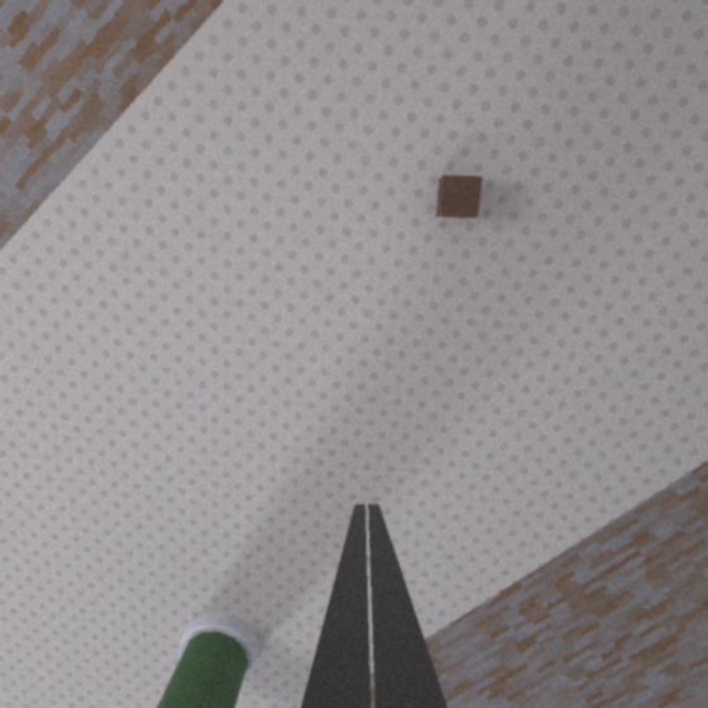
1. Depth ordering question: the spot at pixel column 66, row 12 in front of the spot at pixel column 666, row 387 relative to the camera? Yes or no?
no
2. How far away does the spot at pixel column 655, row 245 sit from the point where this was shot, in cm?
About 40.6 cm from the camera.
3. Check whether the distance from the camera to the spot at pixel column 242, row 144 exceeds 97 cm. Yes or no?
no
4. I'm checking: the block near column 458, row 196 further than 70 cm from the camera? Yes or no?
no
